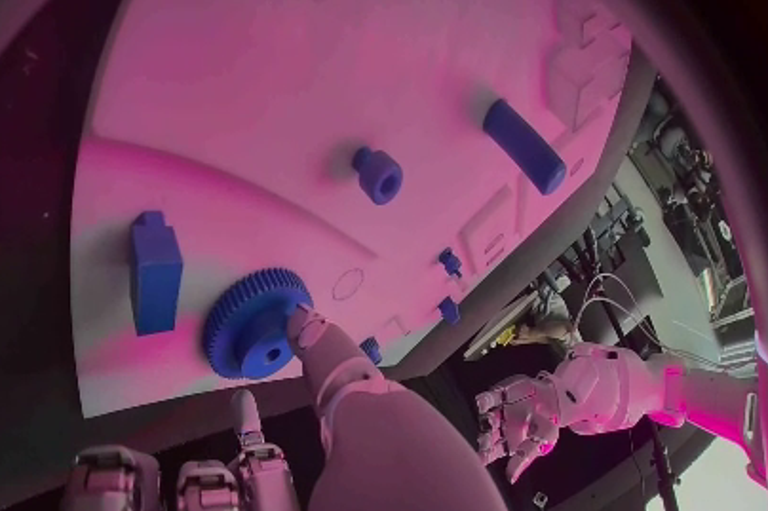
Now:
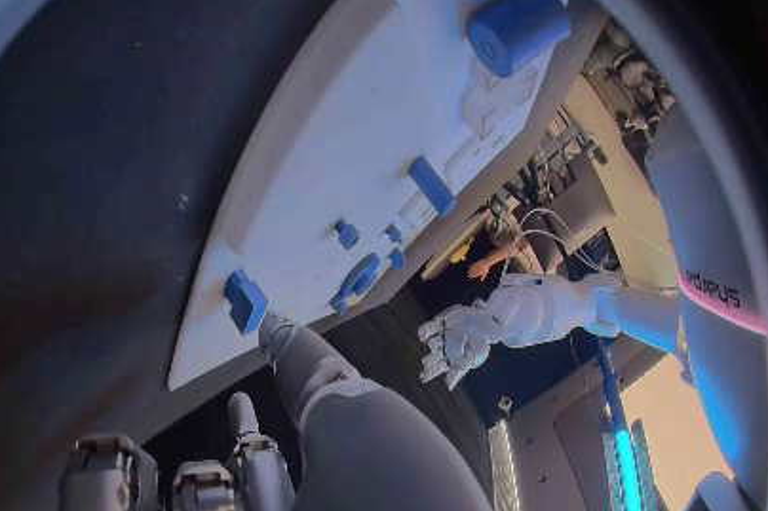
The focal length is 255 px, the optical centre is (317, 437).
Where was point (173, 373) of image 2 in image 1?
[83, 391]
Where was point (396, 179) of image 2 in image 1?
[463, 129]
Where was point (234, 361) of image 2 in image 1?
[209, 403]
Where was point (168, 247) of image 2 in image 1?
[14, 147]
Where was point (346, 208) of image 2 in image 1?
[373, 133]
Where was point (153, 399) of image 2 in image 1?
[68, 423]
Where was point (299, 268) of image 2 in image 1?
[300, 262]
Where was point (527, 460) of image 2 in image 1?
out of view
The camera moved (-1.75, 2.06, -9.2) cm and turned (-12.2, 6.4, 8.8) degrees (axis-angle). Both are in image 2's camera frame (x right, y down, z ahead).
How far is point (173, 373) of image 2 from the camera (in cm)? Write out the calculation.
Match in image 1: (83, 391)
Lens distortion: too large to triangulate
Depth by eye ~ 16.4 cm
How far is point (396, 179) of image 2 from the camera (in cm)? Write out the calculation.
Match in image 1: (463, 129)
Lens distortion: too large to triangulate
Depth by eye ~ 13.9 cm
